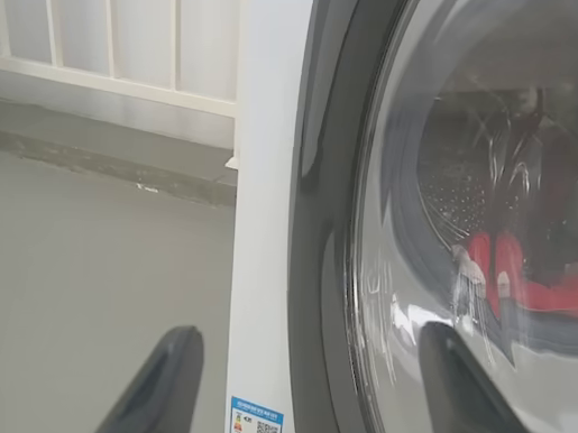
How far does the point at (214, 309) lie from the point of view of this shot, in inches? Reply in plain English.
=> From where the picture was taken, the point at (214, 309) is about 40.5 inches away.
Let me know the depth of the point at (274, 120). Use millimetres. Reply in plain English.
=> In camera coordinates, the point at (274, 120) has a depth of 479 millimetres.
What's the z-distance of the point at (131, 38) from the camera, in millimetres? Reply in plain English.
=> Relative to the camera, the point at (131, 38) sits at a depth of 1408 millimetres.
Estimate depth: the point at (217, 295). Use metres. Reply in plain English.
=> The distance between the lens and the point at (217, 295) is 1.086 metres.
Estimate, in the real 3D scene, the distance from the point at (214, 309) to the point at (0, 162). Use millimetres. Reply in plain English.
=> Taking depth into account, the point at (214, 309) and the point at (0, 162) are 939 millimetres apart.
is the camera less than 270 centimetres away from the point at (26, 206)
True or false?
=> True.
